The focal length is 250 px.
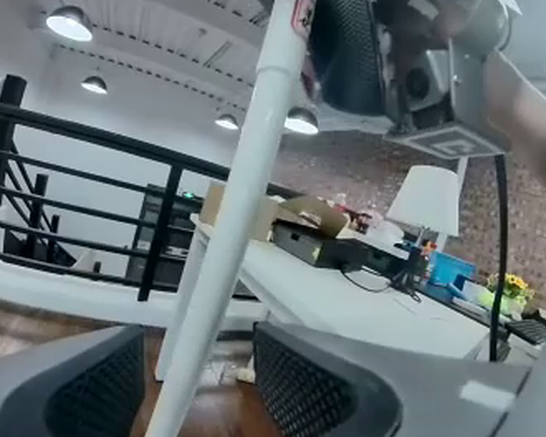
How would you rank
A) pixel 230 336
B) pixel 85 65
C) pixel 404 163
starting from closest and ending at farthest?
1. pixel 230 336
2. pixel 404 163
3. pixel 85 65

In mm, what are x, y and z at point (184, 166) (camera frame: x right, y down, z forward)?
(-454, -276, 1233)

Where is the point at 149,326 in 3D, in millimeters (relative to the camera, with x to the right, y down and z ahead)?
(-691, 659, 1288)

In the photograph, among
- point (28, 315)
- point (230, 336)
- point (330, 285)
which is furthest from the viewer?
point (230, 336)

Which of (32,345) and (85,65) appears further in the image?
(85,65)

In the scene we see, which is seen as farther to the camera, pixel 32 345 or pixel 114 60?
pixel 114 60

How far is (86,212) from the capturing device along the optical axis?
1019mm

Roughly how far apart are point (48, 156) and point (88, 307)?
222.51 inches

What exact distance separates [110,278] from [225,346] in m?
0.799

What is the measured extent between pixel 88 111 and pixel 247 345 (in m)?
6.299

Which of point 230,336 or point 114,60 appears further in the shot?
point 114,60

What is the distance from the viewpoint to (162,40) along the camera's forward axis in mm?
3539

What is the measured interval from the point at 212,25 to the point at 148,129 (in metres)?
3.994

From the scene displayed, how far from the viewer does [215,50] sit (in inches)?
147.70

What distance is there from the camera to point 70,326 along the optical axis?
937 mm

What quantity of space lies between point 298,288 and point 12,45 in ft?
17.390

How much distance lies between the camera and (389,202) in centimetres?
360.9

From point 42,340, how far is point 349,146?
4656mm

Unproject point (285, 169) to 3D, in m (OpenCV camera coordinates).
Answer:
(0.300, -1.094, 5.686)

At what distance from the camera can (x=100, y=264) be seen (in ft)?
15.773

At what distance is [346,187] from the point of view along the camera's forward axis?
167.52 inches

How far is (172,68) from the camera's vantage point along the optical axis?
4097mm

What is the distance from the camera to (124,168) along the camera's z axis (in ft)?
17.792
